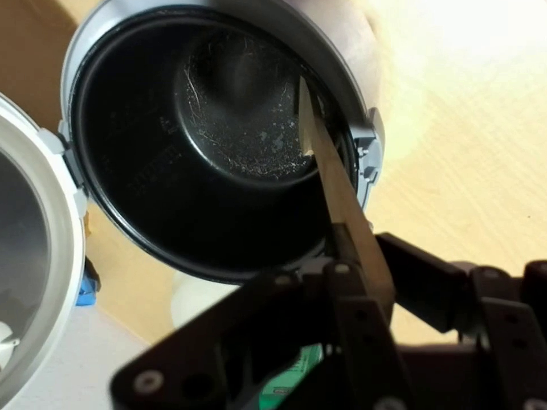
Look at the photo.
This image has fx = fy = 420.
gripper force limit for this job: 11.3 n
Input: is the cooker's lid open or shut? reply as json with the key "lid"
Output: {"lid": "open"}
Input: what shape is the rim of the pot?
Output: round, like a circle
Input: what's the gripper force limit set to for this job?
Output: 11.3 n
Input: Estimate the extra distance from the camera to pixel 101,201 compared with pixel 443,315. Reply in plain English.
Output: Measured from the camera, pixel 101,201 sits behind pixel 443,315 by 28.5 cm.
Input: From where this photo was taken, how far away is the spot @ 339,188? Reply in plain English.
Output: The spot @ 339,188 lies at roughly 18.6 cm from the camera.
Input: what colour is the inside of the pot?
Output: the inside of the pot is black.
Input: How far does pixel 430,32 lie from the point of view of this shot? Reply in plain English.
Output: From where the picture was taken, pixel 430,32 is about 43.5 cm away.
